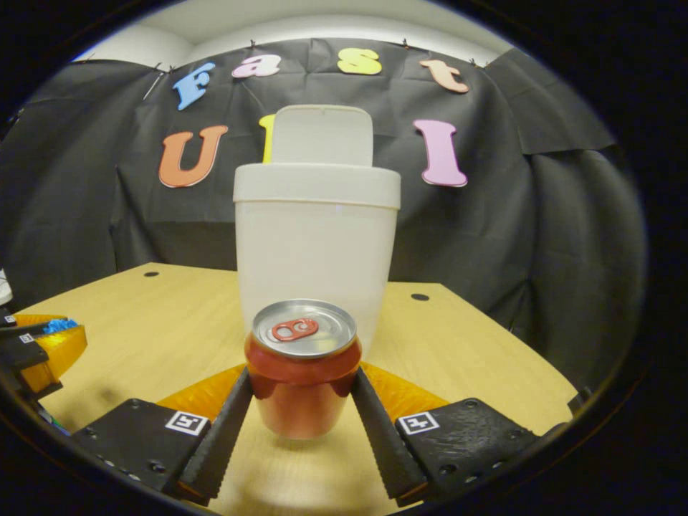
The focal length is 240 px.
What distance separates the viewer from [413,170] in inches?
27.07

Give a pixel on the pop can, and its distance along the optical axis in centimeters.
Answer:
(304, 368), 8.8 centimeters

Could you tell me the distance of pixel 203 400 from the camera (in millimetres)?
70

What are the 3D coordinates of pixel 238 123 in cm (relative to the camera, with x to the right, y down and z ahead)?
(-37.4, -60.2, 66.8)

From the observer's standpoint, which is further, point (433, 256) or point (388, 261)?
point (433, 256)

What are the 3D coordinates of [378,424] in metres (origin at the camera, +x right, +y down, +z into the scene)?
(0.018, 0.077, 0.069)

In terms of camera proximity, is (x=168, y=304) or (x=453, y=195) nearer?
(x=168, y=304)

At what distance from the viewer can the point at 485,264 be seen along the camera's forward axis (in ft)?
2.438

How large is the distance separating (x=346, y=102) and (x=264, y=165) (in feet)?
2.330

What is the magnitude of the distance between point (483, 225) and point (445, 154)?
0.309m

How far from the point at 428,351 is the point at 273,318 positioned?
35.1 cm

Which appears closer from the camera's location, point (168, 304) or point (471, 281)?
point (168, 304)

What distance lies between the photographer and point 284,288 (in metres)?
0.268

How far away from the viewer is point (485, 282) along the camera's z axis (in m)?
0.756

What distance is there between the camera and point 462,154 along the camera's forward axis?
655 mm

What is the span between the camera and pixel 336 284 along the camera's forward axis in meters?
0.269

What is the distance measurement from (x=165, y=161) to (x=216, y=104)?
0.363 meters

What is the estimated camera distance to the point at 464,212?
709mm
